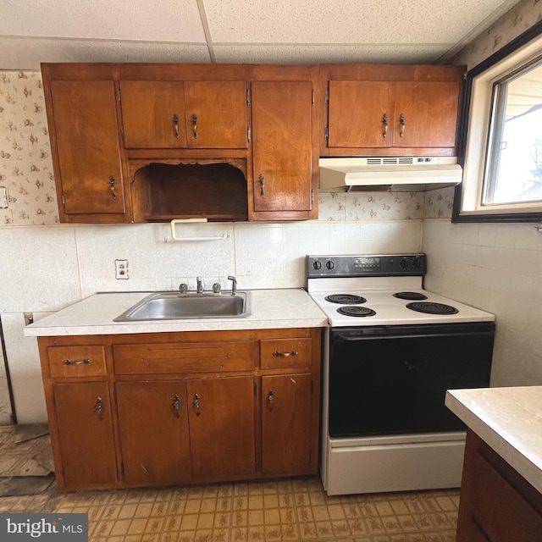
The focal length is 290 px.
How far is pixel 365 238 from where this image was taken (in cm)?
195

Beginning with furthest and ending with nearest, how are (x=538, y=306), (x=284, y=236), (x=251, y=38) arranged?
(x=284, y=236), (x=251, y=38), (x=538, y=306)

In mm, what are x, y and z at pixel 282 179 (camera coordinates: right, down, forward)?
(63, -498, 1564)

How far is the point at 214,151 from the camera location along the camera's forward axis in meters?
1.52

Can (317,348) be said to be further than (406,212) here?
No

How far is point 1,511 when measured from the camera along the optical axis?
1.39 m

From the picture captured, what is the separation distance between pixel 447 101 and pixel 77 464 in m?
2.70

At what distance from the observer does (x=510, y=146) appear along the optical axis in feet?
4.62

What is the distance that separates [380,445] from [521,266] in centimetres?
105

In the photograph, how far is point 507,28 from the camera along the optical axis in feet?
4.17

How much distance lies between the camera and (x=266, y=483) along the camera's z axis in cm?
154

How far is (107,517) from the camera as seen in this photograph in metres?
1.38

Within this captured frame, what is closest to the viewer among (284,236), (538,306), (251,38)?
(538,306)

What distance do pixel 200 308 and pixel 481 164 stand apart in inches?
71.7

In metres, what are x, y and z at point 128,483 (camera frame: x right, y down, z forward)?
(-0.73, 1.09, 1.47)

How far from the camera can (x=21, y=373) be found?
193cm

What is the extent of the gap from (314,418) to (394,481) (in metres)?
0.51

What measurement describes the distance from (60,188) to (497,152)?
7.53 feet

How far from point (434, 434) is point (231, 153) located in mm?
1782

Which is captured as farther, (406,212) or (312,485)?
(406,212)

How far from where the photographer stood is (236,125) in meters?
1.50

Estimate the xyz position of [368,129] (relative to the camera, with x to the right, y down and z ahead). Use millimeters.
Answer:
(531, -765, 1550)

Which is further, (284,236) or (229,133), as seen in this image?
(284,236)
